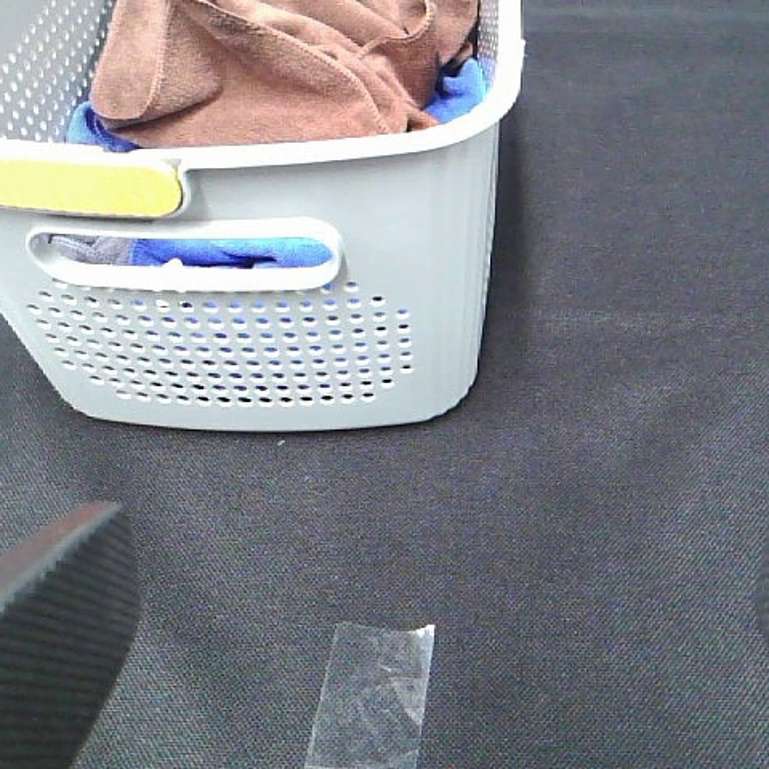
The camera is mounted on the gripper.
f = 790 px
The fingertips would come level with the basket at (258,345) after a forward move of 23.8 cm.
Relative to my fingers, the basket at (258,345) is on my left.
